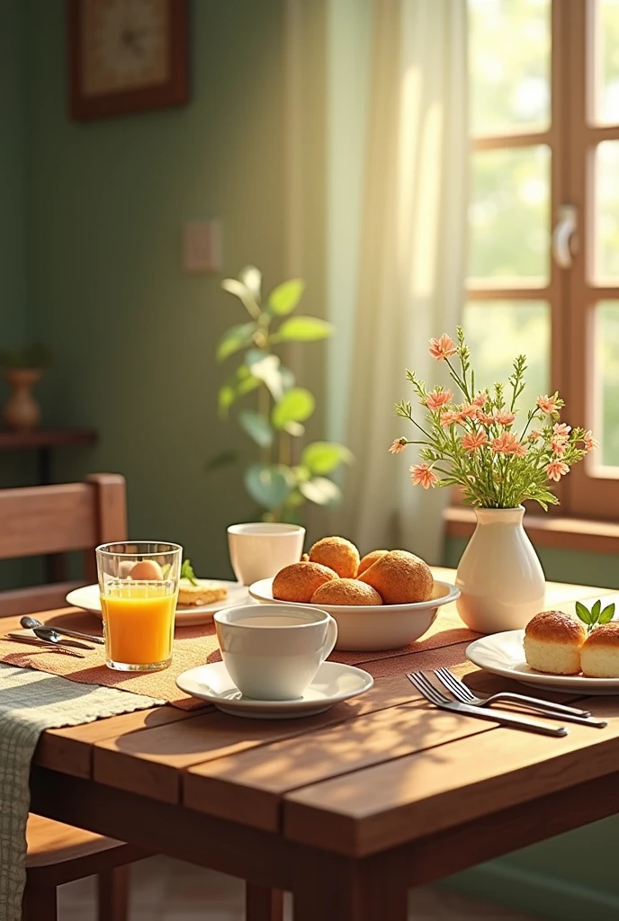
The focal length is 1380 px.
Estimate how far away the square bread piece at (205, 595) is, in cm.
174.3
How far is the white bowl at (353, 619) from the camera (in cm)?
153.7
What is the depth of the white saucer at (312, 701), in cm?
131.8
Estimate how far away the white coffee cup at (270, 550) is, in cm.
181.6
